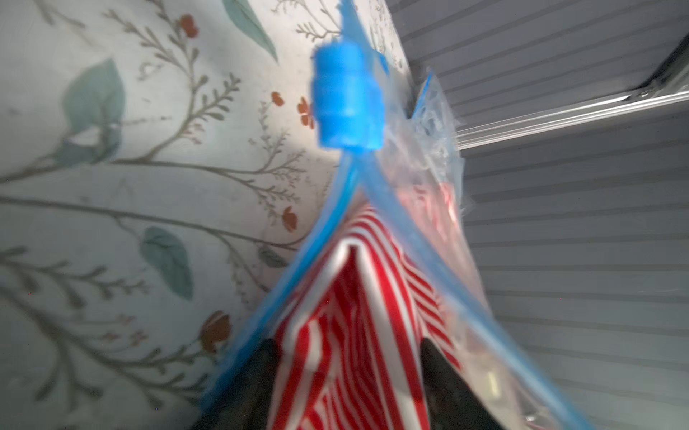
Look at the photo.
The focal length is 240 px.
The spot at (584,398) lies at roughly 49.2 cm from the camera.
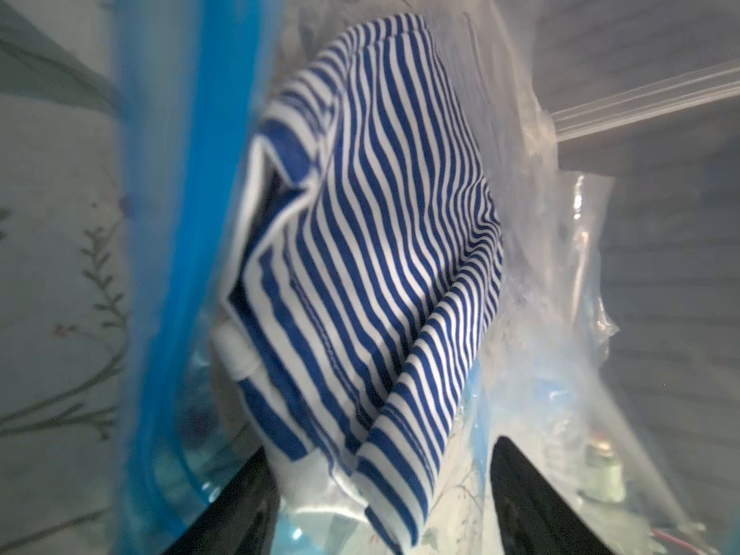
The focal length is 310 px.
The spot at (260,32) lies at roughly 10.3 cm from the camera.
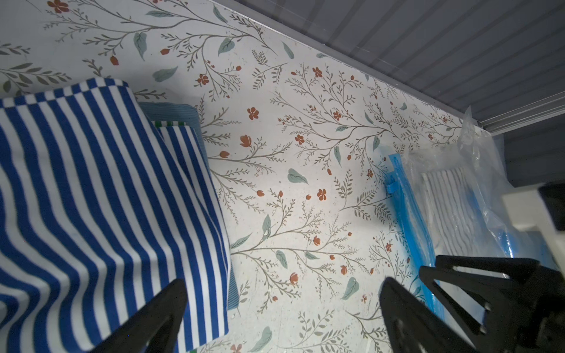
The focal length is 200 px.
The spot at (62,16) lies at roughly 19.7 cm from the camera.
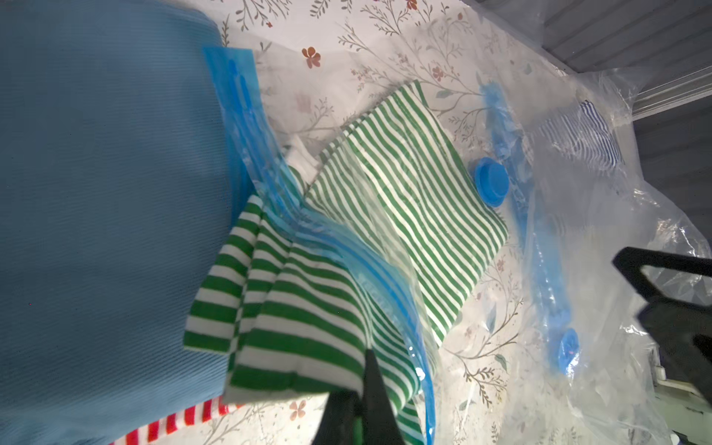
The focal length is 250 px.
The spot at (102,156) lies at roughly 10.5 cm from the camera.
